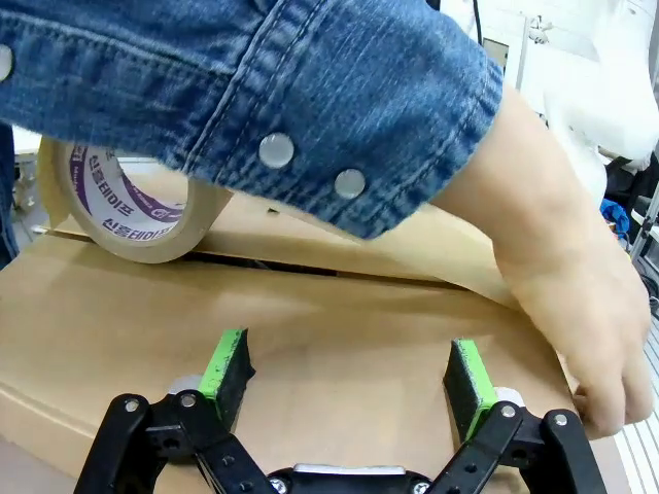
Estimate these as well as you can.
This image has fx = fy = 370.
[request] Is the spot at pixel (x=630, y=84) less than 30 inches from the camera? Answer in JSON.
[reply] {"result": true}
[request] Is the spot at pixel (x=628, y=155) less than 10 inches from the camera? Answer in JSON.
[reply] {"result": false}
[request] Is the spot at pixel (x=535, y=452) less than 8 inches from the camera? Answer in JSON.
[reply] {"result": true}
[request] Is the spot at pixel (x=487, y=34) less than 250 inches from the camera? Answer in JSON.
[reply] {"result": true}
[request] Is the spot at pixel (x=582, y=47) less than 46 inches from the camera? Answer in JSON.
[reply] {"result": false}
